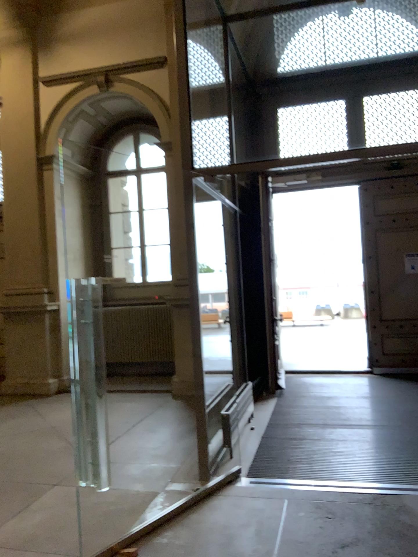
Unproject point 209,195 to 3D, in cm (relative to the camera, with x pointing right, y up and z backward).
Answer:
(-1, 64, -371)

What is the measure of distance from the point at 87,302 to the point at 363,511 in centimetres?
210

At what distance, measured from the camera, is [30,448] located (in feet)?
14.1

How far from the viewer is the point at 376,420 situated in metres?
4.61

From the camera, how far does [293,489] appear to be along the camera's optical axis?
3.20m

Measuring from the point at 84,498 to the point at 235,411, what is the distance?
1.98 m

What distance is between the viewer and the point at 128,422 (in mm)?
4918

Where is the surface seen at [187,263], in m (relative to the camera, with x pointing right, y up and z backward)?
(-0.17, 0.10, -3.59)

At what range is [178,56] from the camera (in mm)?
3557

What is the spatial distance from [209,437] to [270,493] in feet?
3.84

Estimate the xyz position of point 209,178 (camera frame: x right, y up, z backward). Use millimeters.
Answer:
(-7, 762, -3613)

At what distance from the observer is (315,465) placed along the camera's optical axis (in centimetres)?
360

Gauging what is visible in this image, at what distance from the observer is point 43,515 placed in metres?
3.05

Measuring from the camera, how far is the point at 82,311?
2609 millimetres

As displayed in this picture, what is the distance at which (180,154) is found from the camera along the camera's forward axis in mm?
3555

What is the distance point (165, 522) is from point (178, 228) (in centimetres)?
201

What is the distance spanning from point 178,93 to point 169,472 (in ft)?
9.57
